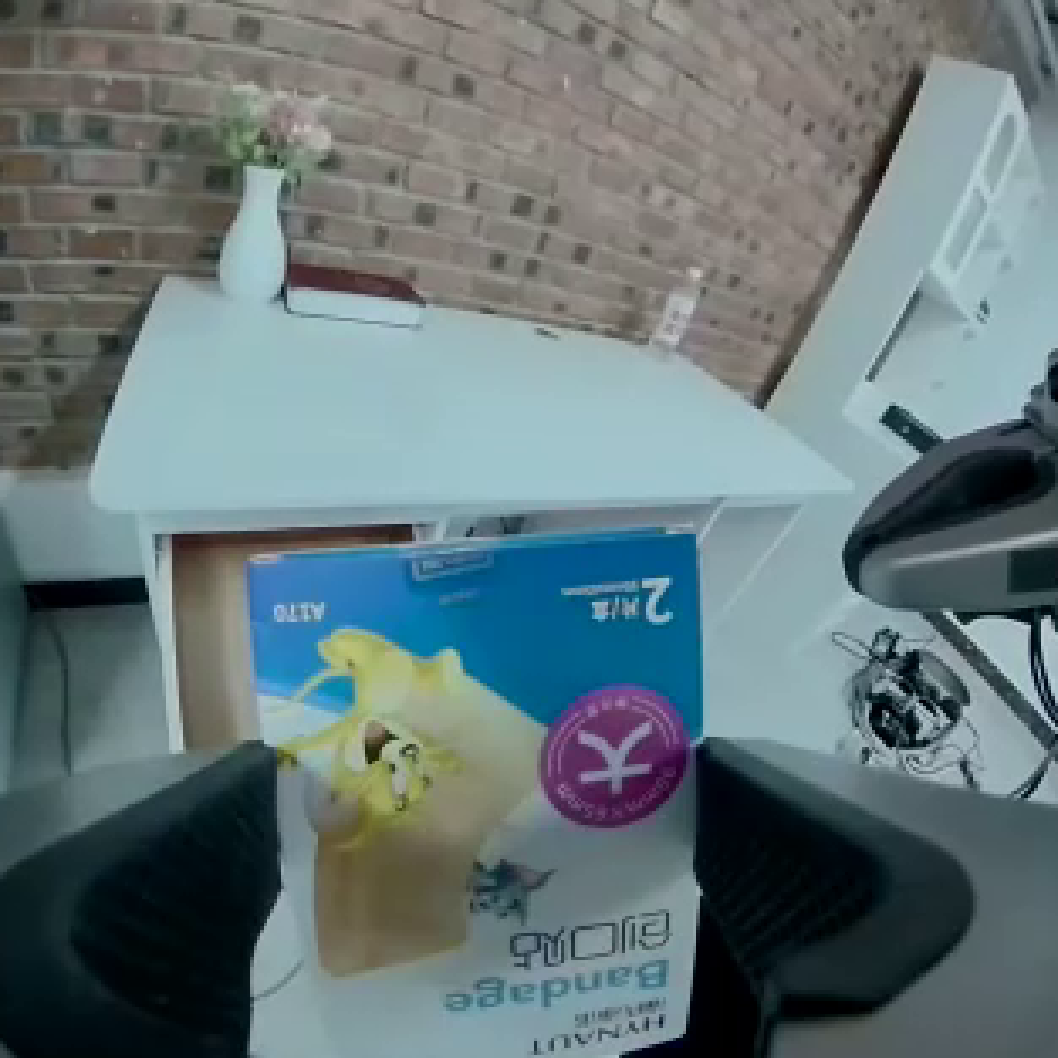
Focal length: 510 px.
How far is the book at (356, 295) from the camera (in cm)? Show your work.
Actual size ≈ 23.1 cm
Opposite edges: (284, 287), (422, 304)
Size in the image = √((422 − 284)² + (304 − 287)²) = 139 px
Distance from the camera = focal length × actual size ÷ size in the image = 510 × 23.1 ÷ 139 = 84.8 cm
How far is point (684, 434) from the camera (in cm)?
87.9
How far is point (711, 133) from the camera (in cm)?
104.3
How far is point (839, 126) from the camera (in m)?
1.160
